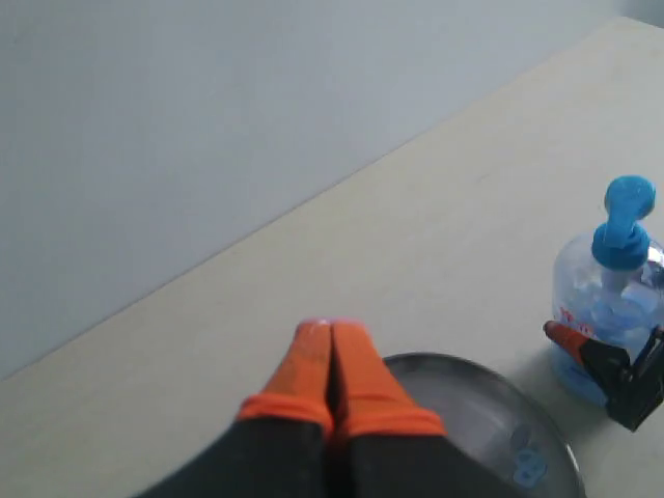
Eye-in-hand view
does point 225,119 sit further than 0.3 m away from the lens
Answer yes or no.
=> Yes.
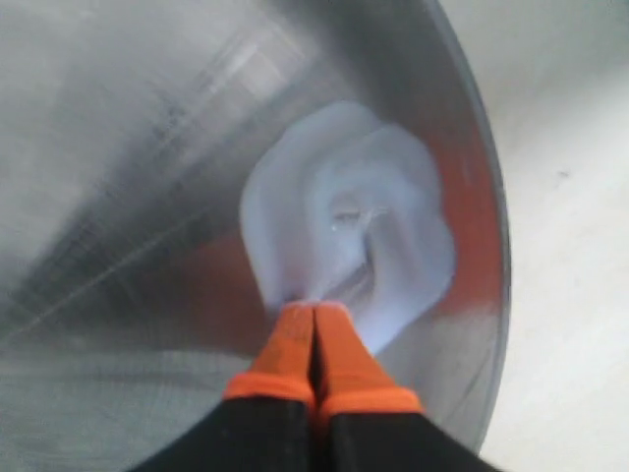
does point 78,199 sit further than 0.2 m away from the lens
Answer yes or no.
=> No.
